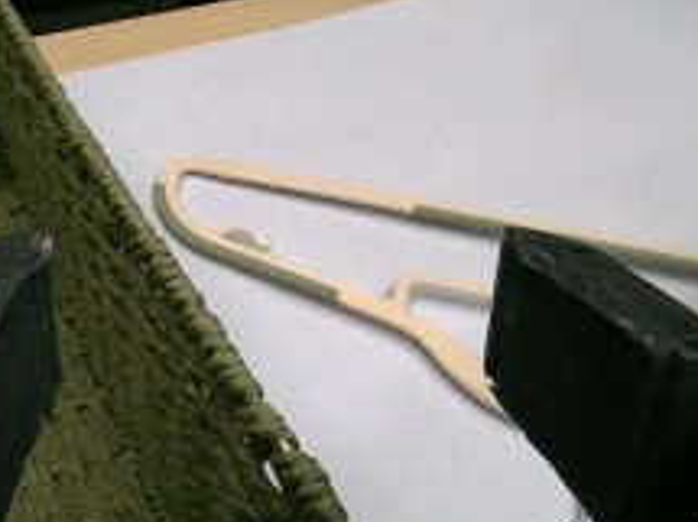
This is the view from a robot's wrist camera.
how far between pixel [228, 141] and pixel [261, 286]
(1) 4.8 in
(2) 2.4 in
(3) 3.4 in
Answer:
(1) 4.8 in
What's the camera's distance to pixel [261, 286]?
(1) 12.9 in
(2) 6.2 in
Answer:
(1) 12.9 in
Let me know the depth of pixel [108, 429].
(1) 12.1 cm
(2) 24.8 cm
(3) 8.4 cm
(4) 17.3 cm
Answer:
(2) 24.8 cm
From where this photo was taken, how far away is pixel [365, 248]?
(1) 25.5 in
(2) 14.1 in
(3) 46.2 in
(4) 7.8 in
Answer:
(2) 14.1 in
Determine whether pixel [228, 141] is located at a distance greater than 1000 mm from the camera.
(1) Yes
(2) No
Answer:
(2) No
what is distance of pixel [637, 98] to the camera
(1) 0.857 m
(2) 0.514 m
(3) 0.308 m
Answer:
(2) 0.514 m
